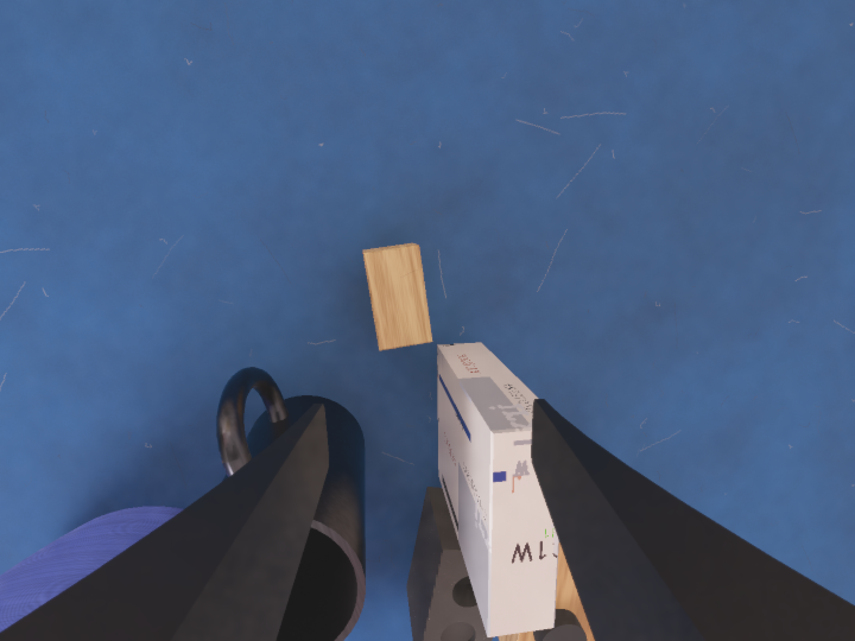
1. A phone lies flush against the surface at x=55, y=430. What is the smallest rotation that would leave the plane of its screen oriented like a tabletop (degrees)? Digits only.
0
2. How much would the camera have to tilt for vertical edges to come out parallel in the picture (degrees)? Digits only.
76
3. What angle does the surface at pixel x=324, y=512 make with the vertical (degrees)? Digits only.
0
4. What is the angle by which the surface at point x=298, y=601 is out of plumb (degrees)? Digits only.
0
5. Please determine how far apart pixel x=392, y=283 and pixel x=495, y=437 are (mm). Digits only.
98
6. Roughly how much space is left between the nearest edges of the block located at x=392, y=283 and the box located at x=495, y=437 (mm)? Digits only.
13
